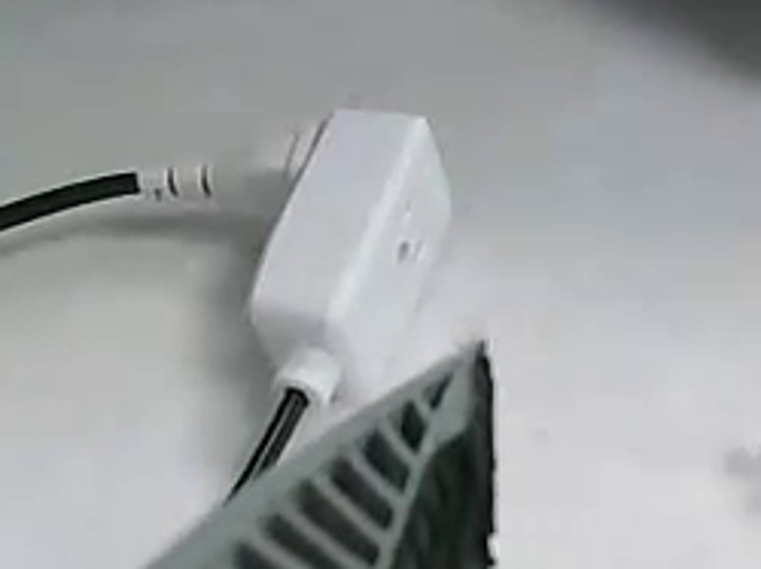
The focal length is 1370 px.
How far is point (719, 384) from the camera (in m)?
0.22
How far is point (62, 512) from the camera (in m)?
0.23
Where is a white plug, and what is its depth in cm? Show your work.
Position in the image: (360, 238)
Opposite edges: (292, 388), (411, 117)
Size in the image = √((411 − 292)² + (388 − 117)²) = 296 px
Real size ≈ 5.2 cm
Depth = focal length × real size / size in the image = 1370 × 5.2 / 296 = 24.1 cm
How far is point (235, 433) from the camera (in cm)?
23.8
